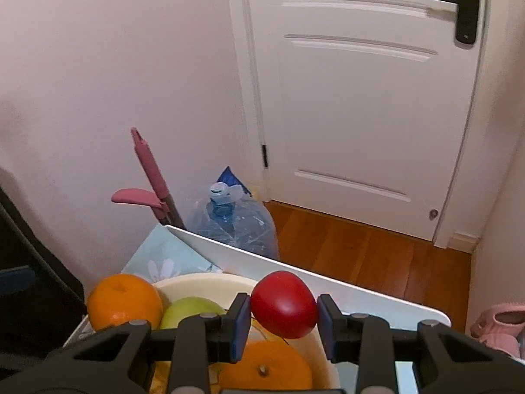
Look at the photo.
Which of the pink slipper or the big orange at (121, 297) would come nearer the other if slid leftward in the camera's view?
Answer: the pink slipper
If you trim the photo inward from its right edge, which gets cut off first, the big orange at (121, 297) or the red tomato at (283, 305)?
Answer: the red tomato
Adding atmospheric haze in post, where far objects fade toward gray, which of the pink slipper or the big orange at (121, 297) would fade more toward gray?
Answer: the pink slipper
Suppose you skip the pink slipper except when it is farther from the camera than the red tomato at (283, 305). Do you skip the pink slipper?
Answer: no
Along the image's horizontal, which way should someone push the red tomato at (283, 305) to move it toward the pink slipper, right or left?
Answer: right
